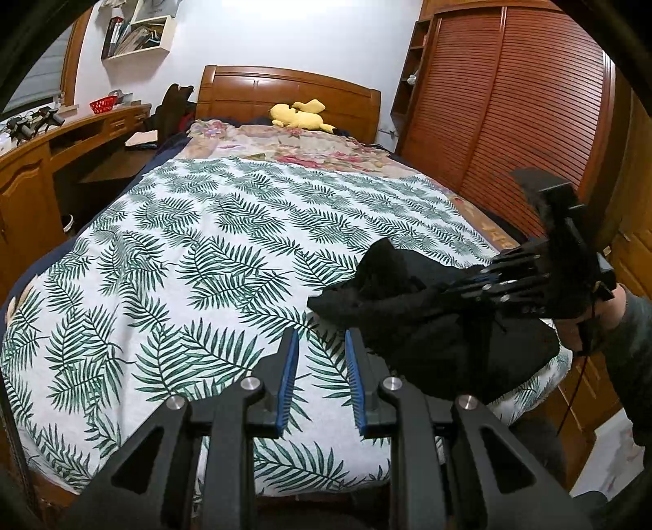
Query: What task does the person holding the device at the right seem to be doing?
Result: They seem to be handling or folding a black cloth item with hand-held grippers.
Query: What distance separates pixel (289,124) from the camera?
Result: approximately 151.2 cm
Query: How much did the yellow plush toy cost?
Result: Can't tell from the photo.
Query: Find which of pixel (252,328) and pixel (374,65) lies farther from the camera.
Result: pixel (374,65)
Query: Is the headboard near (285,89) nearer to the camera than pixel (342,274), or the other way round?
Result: pixel (342,274)
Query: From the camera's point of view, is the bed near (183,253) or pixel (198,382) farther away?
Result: the bed near (183,253)
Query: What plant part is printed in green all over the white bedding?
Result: Leaves
